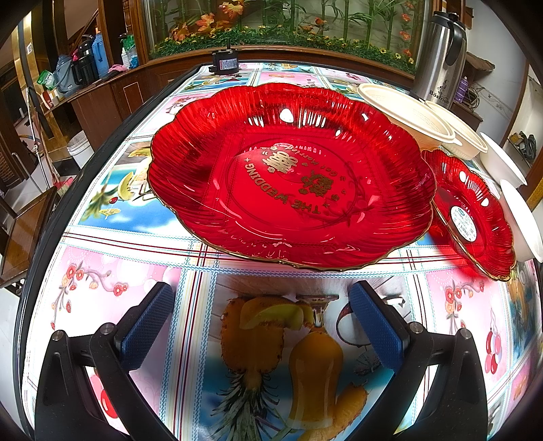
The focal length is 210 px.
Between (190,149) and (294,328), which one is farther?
(190,149)

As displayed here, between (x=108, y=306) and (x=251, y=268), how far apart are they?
10.0 cm

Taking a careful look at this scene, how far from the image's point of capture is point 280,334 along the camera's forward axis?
3.89 inches

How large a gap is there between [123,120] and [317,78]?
4.157ft

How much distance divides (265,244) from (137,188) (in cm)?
12.6

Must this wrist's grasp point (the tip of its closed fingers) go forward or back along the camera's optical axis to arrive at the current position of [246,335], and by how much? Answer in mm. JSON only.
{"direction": "back", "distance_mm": 32}

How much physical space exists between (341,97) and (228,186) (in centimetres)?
14.9

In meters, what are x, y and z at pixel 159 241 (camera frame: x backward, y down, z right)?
(-0.132, 0.013, -0.070)

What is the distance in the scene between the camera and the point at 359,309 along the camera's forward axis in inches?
3.74

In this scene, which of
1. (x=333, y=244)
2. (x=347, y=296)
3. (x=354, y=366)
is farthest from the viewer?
(x=333, y=244)

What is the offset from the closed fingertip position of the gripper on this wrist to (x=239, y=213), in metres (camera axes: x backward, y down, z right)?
(-0.015, -0.041, -0.015)

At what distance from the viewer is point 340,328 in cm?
9.9

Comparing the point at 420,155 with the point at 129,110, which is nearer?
the point at 420,155

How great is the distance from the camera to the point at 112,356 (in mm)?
46

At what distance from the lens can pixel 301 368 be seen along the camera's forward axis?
87 mm

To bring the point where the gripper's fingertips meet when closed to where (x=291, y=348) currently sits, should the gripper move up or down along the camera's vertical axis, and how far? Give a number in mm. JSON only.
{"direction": "down", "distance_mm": 31}

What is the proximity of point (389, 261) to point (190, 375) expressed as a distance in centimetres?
14.1

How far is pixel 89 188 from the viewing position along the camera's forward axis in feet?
0.552

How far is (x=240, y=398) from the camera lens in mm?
77

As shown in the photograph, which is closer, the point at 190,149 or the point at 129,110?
the point at 190,149

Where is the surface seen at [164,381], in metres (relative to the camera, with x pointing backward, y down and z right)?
(-0.079, 0.086, -0.052)

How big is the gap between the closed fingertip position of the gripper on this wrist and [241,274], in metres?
0.016

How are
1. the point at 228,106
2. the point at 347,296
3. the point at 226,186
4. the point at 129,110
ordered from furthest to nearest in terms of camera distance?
1. the point at 129,110
2. the point at 228,106
3. the point at 226,186
4. the point at 347,296

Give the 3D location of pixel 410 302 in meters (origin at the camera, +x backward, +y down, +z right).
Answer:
(-0.103, 0.052, 0.097)

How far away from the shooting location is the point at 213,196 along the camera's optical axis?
0.155m

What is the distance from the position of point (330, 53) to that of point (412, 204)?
1185 mm

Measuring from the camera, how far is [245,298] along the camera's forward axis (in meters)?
0.111
